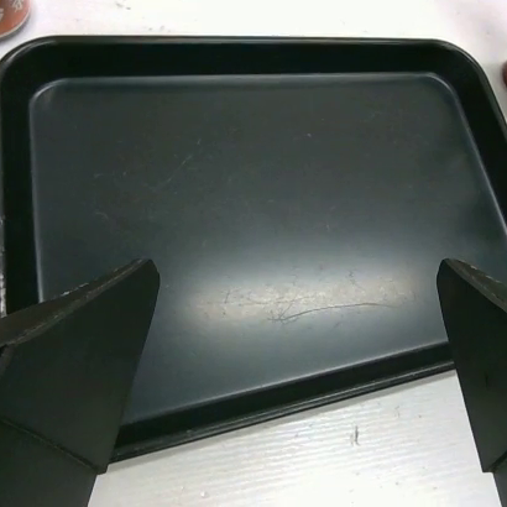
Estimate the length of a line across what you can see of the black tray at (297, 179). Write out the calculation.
Actual size ≈ 23.6 cm
Edge pixels: (212, 38), (312, 404)
Size in the image = √((312 − 212)² + (404 − 38)²) = 379 px
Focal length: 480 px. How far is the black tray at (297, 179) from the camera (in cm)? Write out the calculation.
Distance = focal length × actual size / size in the image = 480 × 23.6 / 379 = 29.9 cm
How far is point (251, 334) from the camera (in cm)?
27.7
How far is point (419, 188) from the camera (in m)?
0.351
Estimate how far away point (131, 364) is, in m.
0.132
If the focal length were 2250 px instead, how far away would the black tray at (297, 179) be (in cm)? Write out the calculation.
Distance = focal length × actual size / size in the image = 2250 × 23.6 / 379 = 140.1 cm
